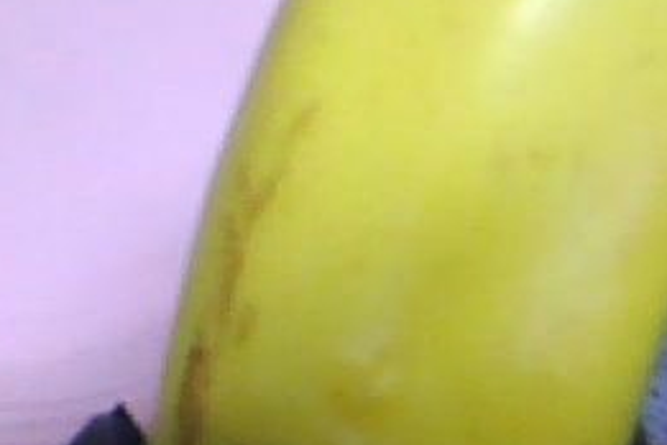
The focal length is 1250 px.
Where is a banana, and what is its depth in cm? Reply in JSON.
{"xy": [489, 269], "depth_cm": 8.6}
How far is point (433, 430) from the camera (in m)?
0.09
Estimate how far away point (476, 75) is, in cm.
8.6
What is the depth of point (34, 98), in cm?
32.3
